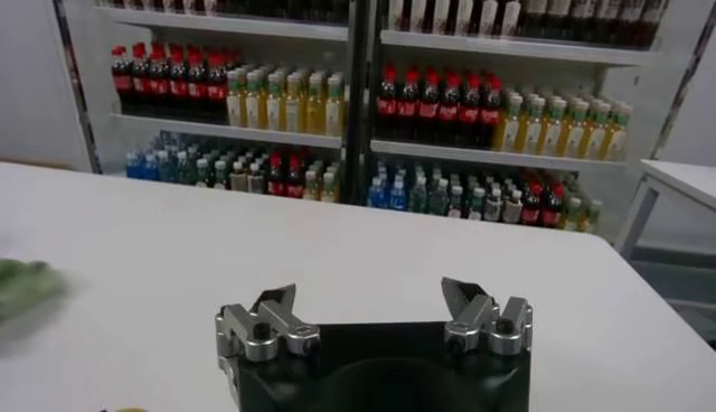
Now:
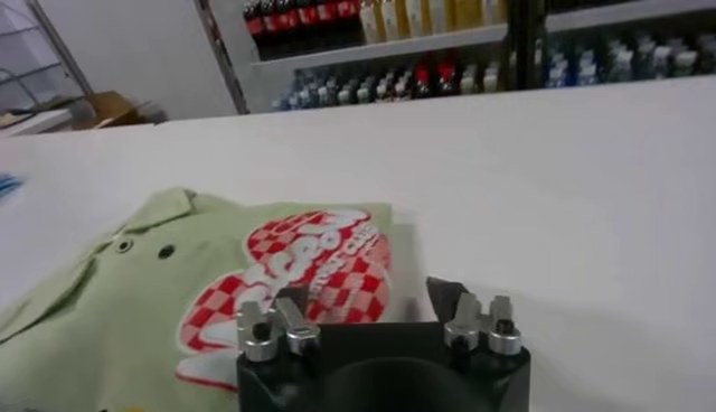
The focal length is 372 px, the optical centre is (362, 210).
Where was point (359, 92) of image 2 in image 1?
[217, 163]
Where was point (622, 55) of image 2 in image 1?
[420, 178]
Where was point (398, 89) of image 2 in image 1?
[253, 168]
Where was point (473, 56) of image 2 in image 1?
[322, 155]
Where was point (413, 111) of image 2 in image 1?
[226, 199]
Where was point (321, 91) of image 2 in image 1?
[181, 155]
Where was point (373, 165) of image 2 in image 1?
[175, 237]
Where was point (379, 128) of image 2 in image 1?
[194, 208]
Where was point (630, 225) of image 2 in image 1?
[313, 298]
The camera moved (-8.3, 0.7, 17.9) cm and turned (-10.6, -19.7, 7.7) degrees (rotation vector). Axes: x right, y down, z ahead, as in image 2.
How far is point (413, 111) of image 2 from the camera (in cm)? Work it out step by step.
Match in image 1: (226, 199)
Lens distortion: small
Without the rotation = (226, 199) rotated by (10.6, 19.7, -7.7) degrees = (353, 141)
Shift in x = 353 − 413 = -60 px
Pixels from centre = 353 − 362 = -9 px
Depth = (focal length × move right − pixels from centre × move ahead) / shift = (372 × (-8.3) − (-9) × 17.9) / (-60) = (-3087.6 − (-161.1)) / (-60) = -2926.5 / (-60) = 48.8 cm
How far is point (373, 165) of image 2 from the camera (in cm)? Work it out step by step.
Match in image 1: (175, 237)
Lens distortion: small
Without the rotation = (175, 237) rotated by (10.6, 19.7, -7.7) degrees = (317, 183)
Shift in x = 317 − 373 = -56 px
Pixels from centre = 317 − 362 = -45 px
Depth = (focal length × move right − pixels from centre × move ahead) / shift = (372 × (-8.3) − (-45) × 17.9) / (-56) = (-3087.6 − (-805.5)) / (-56) = -2282.1 / (-56) = 40.8 cm
